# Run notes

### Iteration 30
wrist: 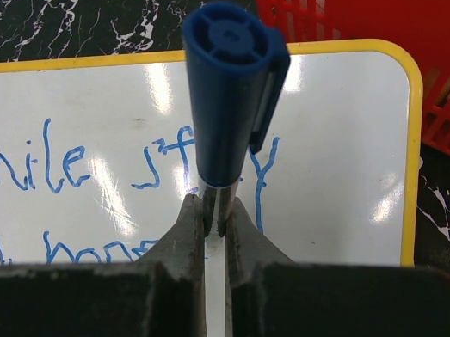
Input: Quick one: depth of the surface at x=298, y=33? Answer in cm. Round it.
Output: Along the camera's viewing axis, the surface at x=298, y=33 is 30 centimeters out.
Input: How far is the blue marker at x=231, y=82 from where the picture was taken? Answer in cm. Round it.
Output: The estimated depth of the blue marker at x=231, y=82 from the camera is 5 centimeters.
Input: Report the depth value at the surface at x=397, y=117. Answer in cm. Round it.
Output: The surface at x=397, y=117 lies at roughly 17 centimeters from the camera.

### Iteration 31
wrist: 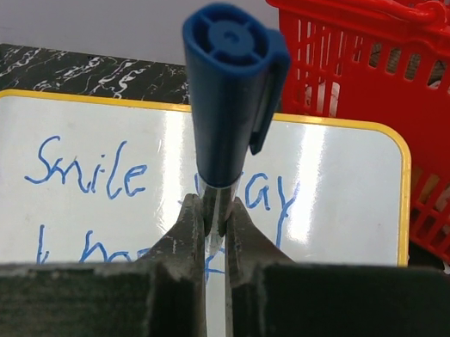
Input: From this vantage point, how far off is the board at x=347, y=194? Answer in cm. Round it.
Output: Seen from the camera, the board at x=347, y=194 lies at a depth of 23 centimeters.
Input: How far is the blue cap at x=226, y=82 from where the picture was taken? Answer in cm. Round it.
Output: From the viewpoint of this photo, the blue cap at x=226, y=82 is 5 centimeters away.
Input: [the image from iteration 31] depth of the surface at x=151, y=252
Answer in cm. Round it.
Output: The camera is separated from the surface at x=151, y=252 by 9 centimeters.

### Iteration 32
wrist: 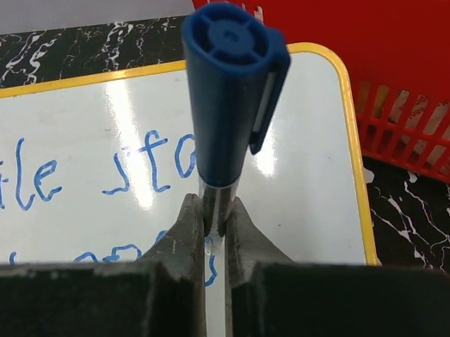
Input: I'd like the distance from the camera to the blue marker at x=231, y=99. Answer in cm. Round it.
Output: From the viewpoint of this photo, the blue marker at x=231, y=99 is 5 centimeters away.
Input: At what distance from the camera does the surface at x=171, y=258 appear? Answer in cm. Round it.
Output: From the lens, the surface at x=171, y=258 is about 8 centimeters away.
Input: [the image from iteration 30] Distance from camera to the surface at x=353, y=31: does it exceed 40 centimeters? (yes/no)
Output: no
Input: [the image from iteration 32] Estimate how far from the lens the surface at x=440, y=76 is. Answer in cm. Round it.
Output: By my estimate, the surface at x=440, y=76 is 24 centimeters from the camera.
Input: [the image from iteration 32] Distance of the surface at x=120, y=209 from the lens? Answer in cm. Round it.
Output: From where the picture was taken, the surface at x=120, y=209 is about 19 centimeters away.
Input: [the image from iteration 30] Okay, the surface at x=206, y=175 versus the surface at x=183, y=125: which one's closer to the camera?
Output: The surface at x=206, y=175 and the surface at x=183, y=125 differ in depth, and the closer of them is the surface at x=206, y=175.
